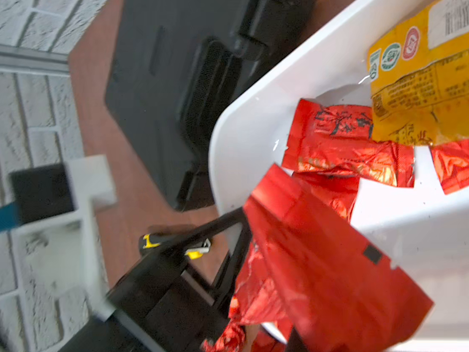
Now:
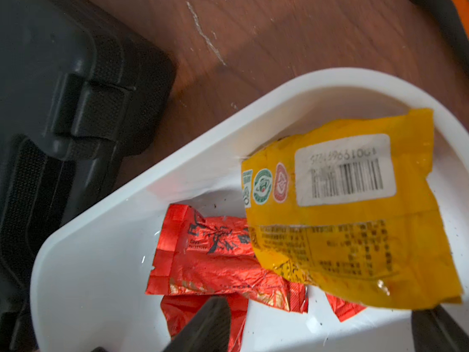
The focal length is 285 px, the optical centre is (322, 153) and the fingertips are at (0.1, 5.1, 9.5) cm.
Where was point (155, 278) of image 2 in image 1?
[288, 156]
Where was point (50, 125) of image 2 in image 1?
[236, 26]
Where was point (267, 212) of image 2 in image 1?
[394, 74]
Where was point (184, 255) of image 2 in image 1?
[311, 137]
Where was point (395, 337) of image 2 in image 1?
out of view
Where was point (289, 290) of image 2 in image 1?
[397, 169]
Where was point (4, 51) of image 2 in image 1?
out of view
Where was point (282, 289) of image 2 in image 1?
[391, 166]
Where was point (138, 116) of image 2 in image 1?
[289, 30]
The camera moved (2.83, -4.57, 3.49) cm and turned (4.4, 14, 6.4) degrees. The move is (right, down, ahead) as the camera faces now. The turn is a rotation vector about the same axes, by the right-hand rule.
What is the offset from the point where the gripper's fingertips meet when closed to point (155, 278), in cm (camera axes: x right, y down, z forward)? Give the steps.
In image 1: (288, 156)
Lens distortion: small, but non-square pixels can throw off triangulation
Estimated depth ≈ 17.4 cm
Right of the camera ≈ -10.2 cm
Down from the camera ≈ 7.2 cm
Offset = (right, down, depth) − fingertips = (-10.2, 7.2, 17.4) − (0.1, 5.1, 9.5) = (-10.3, 2.1, 7.9) cm
If I closed now, would that point be between the fingertips? no
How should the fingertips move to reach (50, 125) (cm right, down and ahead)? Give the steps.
In image 1: (236, 26)
Lens distortion: small
Corrected for the turn = (236, 26) rotated by (-4.4, -14, -6.4) degrees = (142, 53)
Disparity in x = 142 − 50 = 92 px
Pixels from centre = 142 − 322 = -180 px
Depth = (focal length × move right − pixels from centre × move ahead) / disparity = (285 × 2.83 − (-180) × 3.49) / 92 = (806.55 − (-628.2)) / 92 = 1434.75 / 92 = 15.6 cm
Right of the camera ≈ -15.0 cm
Down from the camera ≈ -1.4 cm
Offset = (right, down, depth) − fingertips = (-15.0, -1.4, 15.6) − (0.1, 5.1, 9.5) = (-15.1, -6.5, 6.1) cm
If I closed now, would that point be between the fingertips? no
